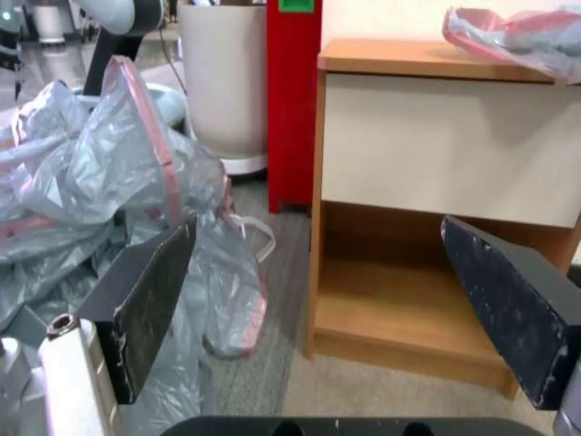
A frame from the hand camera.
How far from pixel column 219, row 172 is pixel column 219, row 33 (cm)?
36.8 centimetres
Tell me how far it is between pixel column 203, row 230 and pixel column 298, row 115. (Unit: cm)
38.7 centimetres
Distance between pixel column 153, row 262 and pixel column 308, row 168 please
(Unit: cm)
88.2 centimetres
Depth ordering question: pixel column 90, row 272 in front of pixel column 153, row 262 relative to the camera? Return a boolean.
false
